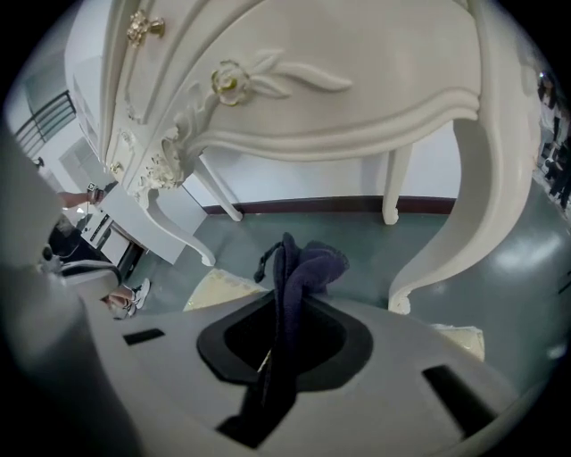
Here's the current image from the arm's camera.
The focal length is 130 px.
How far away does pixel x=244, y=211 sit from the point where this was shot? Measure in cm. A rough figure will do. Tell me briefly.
98cm, roughly.

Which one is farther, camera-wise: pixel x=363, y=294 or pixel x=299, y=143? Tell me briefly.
The farther one is pixel x=363, y=294.

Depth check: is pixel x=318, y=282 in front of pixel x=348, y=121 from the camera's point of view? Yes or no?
No

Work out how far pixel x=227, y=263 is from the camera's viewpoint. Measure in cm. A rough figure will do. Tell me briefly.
Close to 77cm.

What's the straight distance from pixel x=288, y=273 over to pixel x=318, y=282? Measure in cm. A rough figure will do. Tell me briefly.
Best guess: 2cm.

